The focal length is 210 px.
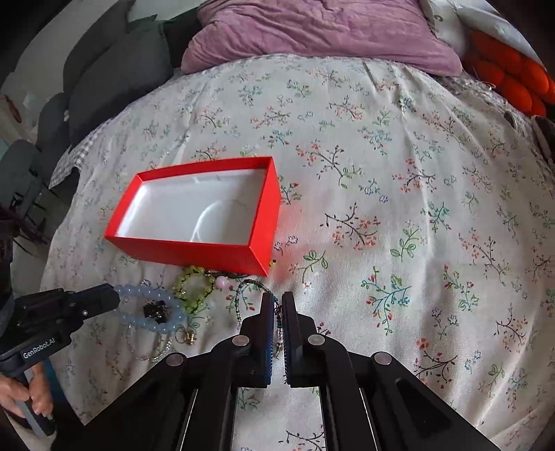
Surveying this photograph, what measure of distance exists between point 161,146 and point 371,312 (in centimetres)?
39.9

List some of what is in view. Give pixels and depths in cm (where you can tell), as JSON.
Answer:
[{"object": "black clip", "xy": [156, 309], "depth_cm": 18.2}, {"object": "clear chain", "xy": [149, 350]}]

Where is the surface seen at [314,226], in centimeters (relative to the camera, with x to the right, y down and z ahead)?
(3.4, -1.7, 20.1)

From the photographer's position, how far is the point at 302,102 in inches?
10.94

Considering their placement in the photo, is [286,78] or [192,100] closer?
[286,78]

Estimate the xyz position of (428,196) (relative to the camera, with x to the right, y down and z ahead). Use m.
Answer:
(0.165, -0.052, 0.190)

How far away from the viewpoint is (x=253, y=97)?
11.51 inches

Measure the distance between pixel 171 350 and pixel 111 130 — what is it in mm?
644

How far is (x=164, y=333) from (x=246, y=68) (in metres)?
0.475

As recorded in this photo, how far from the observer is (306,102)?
277 millimetres

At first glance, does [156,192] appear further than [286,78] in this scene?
No

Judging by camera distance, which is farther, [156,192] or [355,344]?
[156,192]

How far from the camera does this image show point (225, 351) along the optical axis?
0.065 m

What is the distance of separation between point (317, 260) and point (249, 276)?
0.207 ft

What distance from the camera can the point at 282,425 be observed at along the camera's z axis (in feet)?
0.407

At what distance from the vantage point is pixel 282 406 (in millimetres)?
133

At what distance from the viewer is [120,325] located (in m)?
0.188

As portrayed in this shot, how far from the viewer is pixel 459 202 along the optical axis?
17.8 cm
